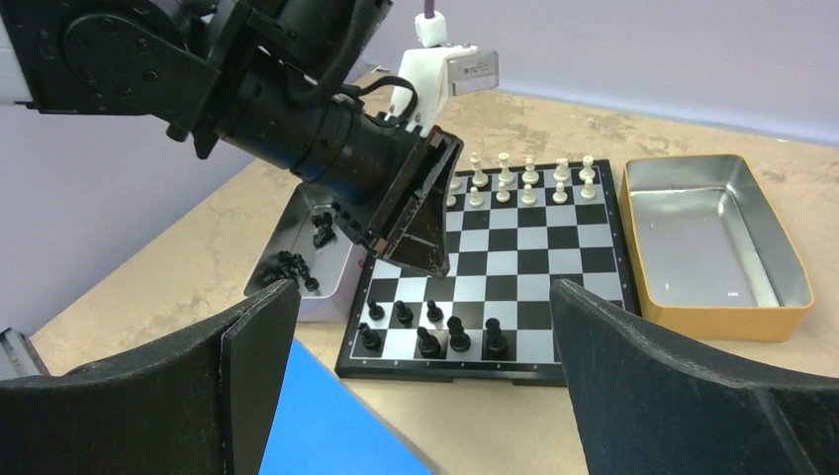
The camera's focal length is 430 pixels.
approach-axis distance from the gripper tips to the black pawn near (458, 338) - 3.8 inches
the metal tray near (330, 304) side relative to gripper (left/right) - left
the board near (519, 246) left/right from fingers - right by 3.9 inches
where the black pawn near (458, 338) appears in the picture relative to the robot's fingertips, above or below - below
